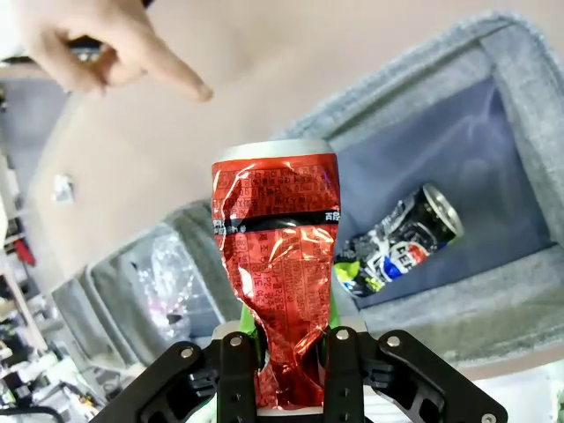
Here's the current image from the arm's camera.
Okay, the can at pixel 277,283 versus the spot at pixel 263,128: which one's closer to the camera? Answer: The can at pixel 277,283.
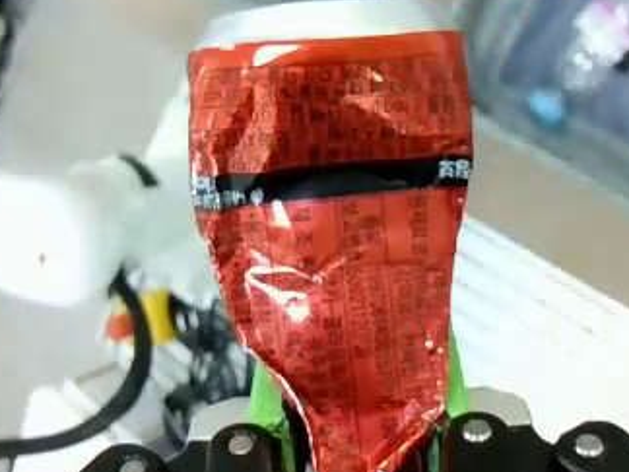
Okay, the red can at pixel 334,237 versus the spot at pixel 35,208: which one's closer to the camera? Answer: The red can at pixel 334,237.
